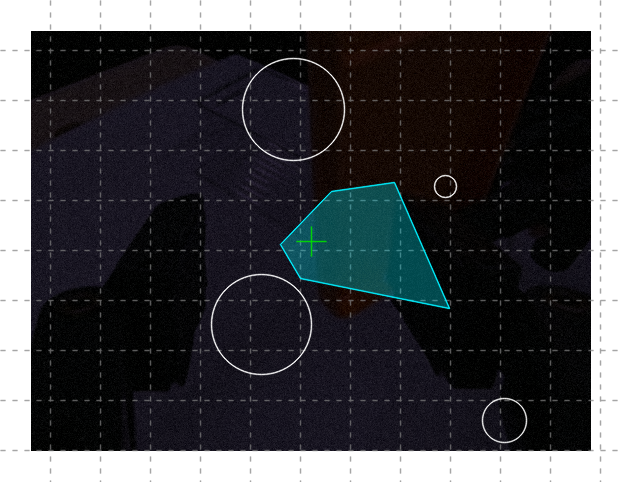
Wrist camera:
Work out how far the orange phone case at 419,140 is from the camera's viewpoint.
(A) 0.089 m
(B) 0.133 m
B

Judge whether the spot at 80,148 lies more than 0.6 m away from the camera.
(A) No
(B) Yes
A

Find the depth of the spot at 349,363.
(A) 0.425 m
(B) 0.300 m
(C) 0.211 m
B

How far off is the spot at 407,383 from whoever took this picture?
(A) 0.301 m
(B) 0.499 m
A

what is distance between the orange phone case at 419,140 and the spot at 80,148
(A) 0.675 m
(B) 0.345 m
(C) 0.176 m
B

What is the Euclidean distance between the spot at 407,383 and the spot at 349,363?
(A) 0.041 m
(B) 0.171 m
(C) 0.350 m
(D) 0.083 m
A

